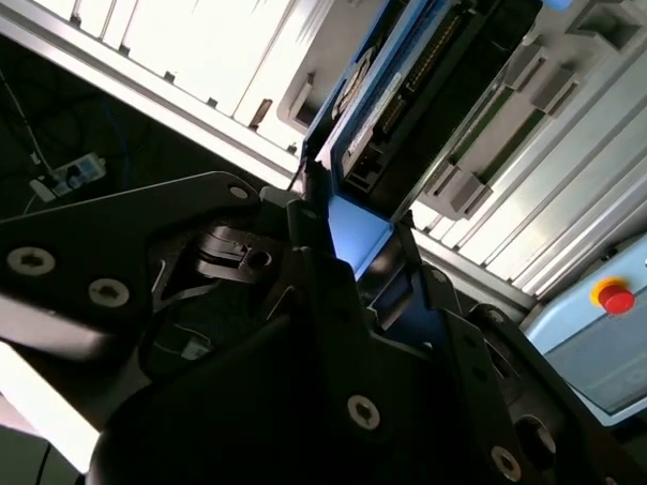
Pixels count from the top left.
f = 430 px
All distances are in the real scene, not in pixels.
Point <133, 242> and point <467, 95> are 10 cm apart.
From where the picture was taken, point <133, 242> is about 8 cm away.
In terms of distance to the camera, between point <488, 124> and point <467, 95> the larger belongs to point <488, 124>.
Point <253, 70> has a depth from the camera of 35 cm.
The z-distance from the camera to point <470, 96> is 12 cm.
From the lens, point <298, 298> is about 9 cm away.
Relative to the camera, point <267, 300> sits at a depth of 10 cm.
